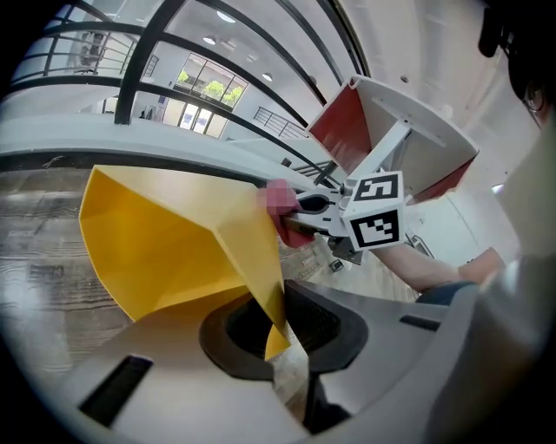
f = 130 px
depth of the surface at (286, 153)
Options: 498.2 cm | 268.0 cm
268.0 cm
When you look at this picture and think about how far things are from the camera, which would you say is nearer, the surface at (340, 149) or the surface at (203, 140)?
Options: the surface at (203, 140) | the surface at (340, 149)
the surface at (203, 140)
Depth-wise, the surface at (388, 276) or the surface at (279, 159): which comes first?
Options: the surface at (388, 276) | the surface at (279, 159)
the surface at (388, 276)
From this vantage point, how far off is the surface at (294, 166)?
Options: 789.4 cm | 303.8 cm | 489.7 cm | 188.5 cm
303.8 cm
How far from the camera would you say the surface at (370, 159) is?
Options: 6.9 cm | 24.9 cm | 47.3 cm | 13.1 cm
47.3 cm
what's the real distance the surface at (294, 166) to the surface at (203, 140)
Options: 83.2 cm | 514.0 cm | 152.7 cm | 280.1 cm
280.1 cm
